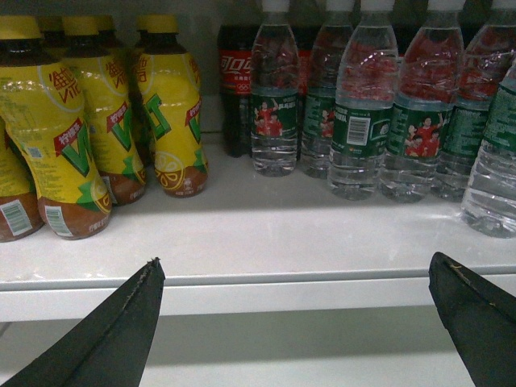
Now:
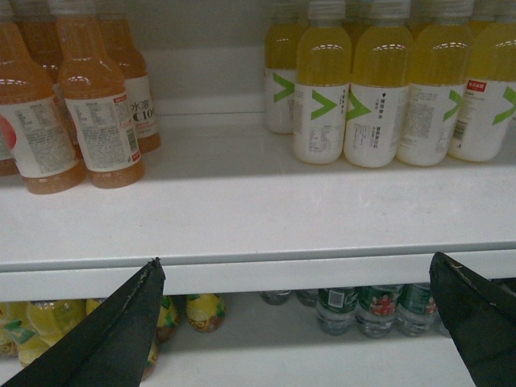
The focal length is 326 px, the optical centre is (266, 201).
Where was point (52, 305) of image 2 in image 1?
out of view
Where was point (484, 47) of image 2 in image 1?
out of view
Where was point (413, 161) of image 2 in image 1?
out of view
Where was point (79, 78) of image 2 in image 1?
out of view
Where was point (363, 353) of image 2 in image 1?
[393, 216]
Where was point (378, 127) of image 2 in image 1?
out of view
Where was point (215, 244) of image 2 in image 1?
out of view
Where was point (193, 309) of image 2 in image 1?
[162, 154]
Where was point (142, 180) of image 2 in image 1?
out of view
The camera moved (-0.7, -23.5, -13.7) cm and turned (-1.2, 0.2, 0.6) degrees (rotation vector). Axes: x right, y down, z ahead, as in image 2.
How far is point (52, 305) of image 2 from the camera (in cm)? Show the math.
Match in image 1: out of view, so can't triangulate
Estimated depth: about 38.9 cm
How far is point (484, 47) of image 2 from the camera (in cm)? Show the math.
Match in image 1: out of view, so can't triangulate
Estimated depth: about 35.7 cm
